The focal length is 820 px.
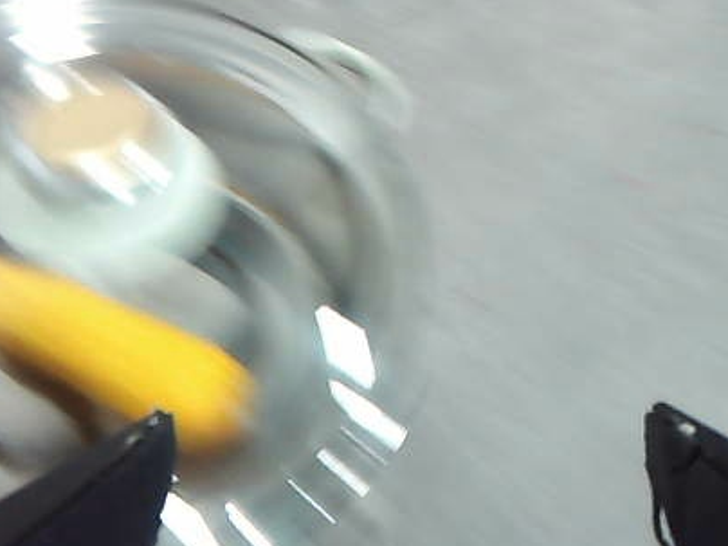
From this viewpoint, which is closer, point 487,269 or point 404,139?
point 487,269

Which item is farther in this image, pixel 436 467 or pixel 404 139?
pixel 404 139

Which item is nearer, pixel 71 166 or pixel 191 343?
pixel 71 166

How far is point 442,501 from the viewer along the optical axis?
413 millimetres

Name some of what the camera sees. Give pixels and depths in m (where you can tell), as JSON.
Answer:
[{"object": "corn", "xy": [101, 352], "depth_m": 0.328}, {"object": "lid", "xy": [94, 287]}]

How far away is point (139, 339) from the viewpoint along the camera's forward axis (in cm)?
32.9

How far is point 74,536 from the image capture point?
0.332 ft

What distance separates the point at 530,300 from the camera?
0.484m

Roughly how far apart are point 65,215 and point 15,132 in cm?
2.9

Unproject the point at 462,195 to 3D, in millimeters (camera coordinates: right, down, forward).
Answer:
(62, -49, 516)

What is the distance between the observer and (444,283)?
0.480 meters

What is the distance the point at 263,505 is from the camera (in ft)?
0.902

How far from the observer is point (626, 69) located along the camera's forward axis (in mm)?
604

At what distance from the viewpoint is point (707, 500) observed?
4.25 inches

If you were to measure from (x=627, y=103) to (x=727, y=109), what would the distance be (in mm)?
82

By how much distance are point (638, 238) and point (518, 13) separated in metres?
0.207

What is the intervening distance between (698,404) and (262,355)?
25.4 centimetres

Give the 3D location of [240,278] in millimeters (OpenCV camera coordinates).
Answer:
(-63, 3, 421)
